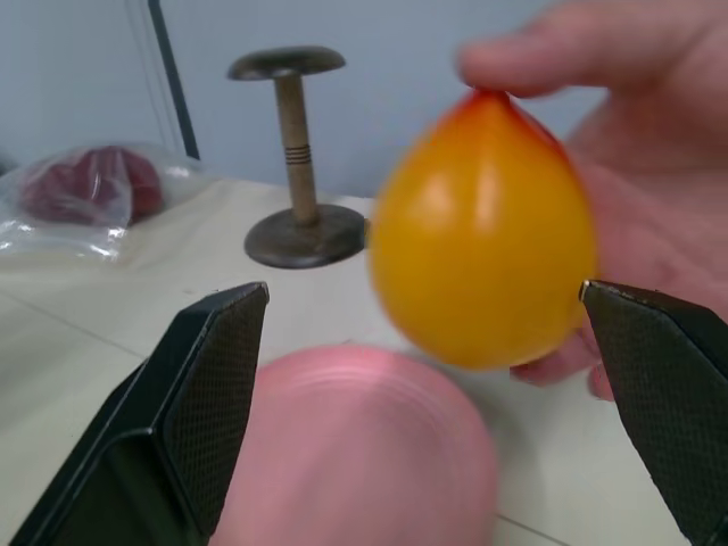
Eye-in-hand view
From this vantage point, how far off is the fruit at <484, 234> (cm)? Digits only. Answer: 10.4
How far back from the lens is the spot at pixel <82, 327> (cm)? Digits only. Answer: 44.3
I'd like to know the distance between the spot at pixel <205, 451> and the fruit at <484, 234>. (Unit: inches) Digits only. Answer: 2.9
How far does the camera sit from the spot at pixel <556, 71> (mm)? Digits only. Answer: 116
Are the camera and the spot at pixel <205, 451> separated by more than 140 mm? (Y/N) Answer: N
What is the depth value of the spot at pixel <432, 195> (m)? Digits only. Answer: 0.110
